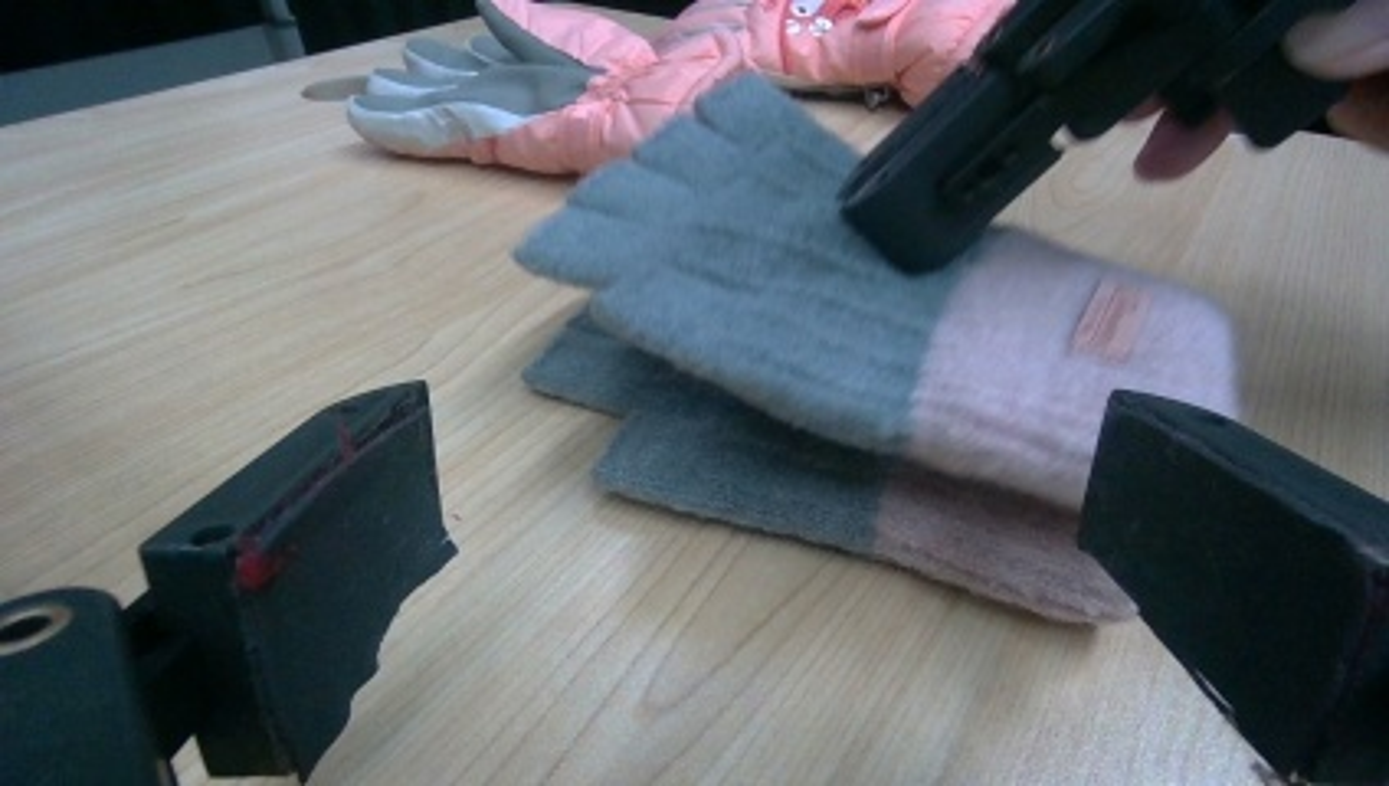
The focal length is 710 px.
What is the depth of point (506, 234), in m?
0.275
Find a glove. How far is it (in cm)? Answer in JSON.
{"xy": [705, 460], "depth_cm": 17.0}
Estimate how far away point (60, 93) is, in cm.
114.7
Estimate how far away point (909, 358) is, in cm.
14.1
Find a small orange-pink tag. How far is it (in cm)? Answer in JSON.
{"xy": [1112, 319], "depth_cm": 14.3}
